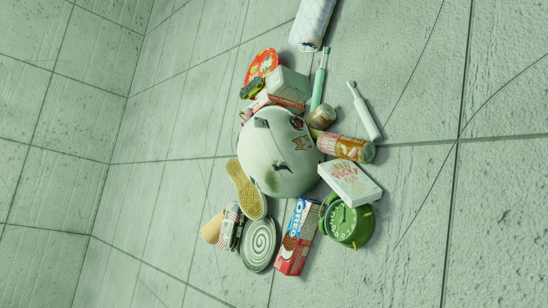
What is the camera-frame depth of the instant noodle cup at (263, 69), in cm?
137.7
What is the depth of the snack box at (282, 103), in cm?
118.7
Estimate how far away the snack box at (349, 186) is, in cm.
94.4
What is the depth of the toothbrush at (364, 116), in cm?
100.9
